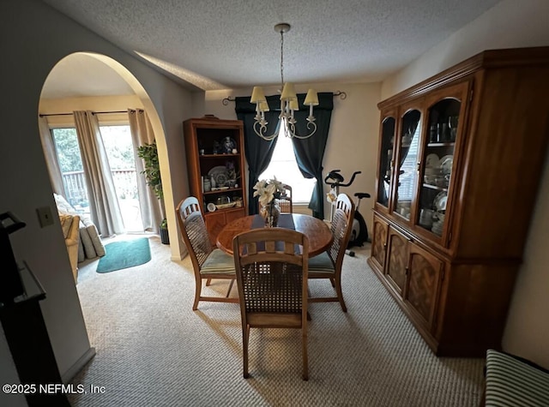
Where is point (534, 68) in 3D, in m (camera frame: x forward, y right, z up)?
(1.21, 1.35, 0.70)

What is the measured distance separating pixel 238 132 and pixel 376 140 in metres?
2.13

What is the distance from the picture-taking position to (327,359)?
5.40ft

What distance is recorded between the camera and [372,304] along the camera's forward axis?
2205mm

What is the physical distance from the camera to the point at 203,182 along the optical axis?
11.1 ft

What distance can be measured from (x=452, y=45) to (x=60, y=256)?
3.46 metres

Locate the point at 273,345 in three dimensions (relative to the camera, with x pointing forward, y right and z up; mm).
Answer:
(1773, -10, -1087)

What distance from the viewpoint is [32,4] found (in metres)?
1.36

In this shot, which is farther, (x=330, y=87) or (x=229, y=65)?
(x=330, y=87)

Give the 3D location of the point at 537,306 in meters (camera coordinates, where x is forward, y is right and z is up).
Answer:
(1.38, 1.56, -0.61)

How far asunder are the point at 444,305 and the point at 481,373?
47 cm

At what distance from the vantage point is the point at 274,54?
91.2 inches

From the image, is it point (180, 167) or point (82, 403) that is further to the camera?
point (180, 167)

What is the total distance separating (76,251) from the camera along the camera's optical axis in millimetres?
2689

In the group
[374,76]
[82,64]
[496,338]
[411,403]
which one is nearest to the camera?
[411,403]

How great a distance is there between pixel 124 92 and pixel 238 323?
384 cm

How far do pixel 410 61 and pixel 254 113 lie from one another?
212cm

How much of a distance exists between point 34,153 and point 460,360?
3049mm

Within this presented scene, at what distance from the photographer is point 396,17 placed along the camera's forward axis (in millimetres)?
1699

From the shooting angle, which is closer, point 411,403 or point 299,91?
point 411,403

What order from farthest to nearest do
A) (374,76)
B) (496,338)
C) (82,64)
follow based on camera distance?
(374,76)
(82,64)
(496,338)

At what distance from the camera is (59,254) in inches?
59.8

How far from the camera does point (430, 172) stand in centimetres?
181
